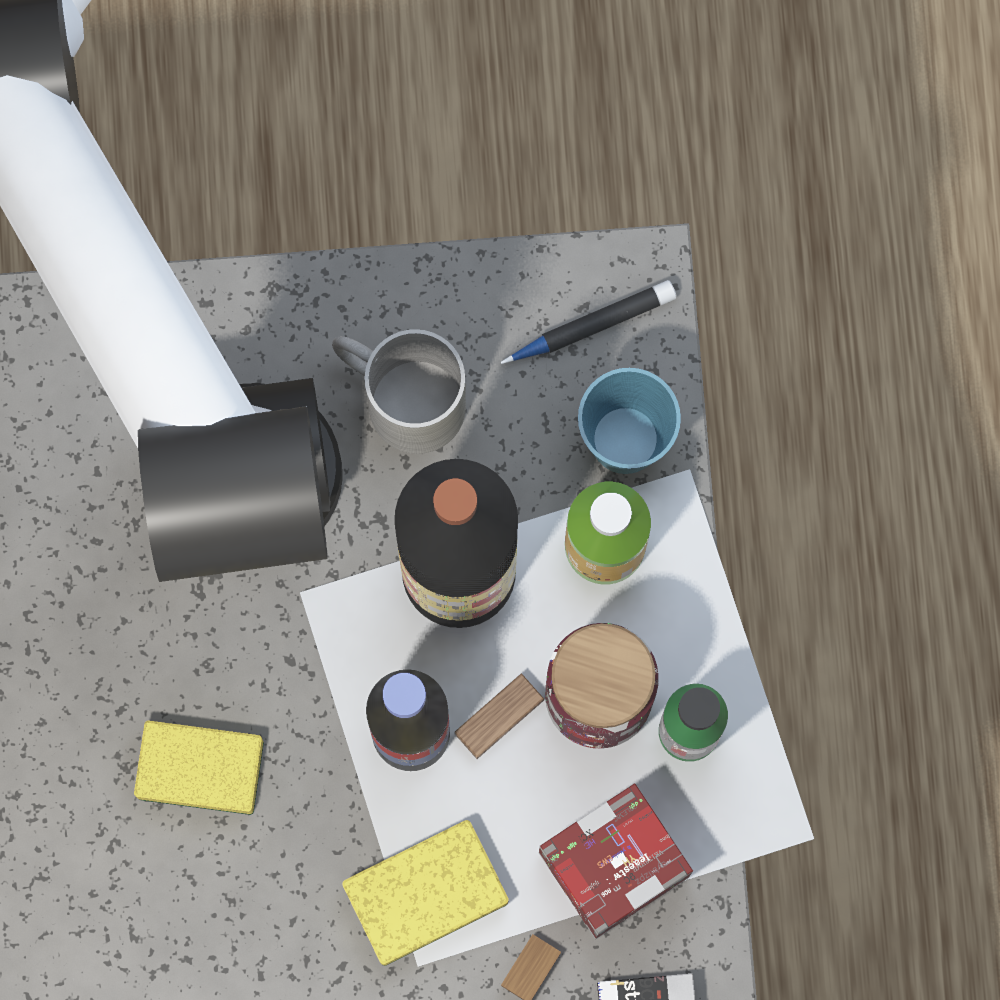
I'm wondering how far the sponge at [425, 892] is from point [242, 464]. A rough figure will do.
0.5 metres
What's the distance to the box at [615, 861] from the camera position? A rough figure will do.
2.8 metres
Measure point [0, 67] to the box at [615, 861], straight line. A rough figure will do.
0.7 metres
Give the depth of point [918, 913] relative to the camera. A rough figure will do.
3.4 metres
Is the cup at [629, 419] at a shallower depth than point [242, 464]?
No
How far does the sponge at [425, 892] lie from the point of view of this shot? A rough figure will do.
2.8 metres
